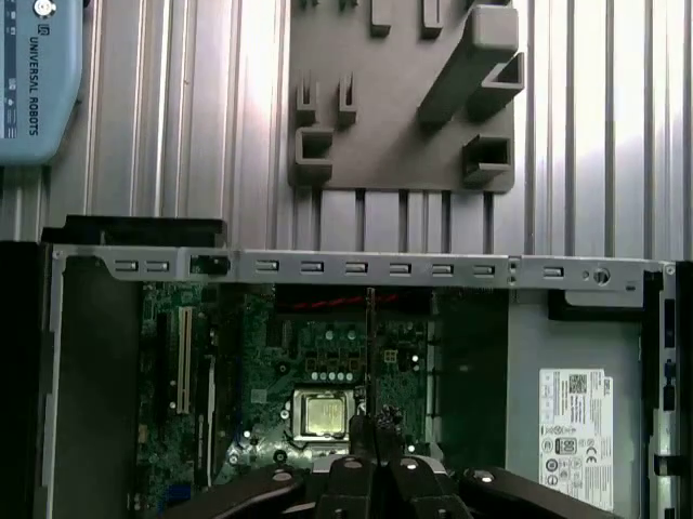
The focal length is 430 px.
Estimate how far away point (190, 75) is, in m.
0.384
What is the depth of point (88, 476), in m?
0.271
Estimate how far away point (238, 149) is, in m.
0.384
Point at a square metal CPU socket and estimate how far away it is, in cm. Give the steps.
Pixel: (323, 410)
Edges: (323, 386), (323, 440)
Size in the image = 440 - 386 = 54 px
Actual size: about 4.6 cm
Distance = focal length * actual size / size in the image = 430 * 4.6 / 54 = 36.6 cm
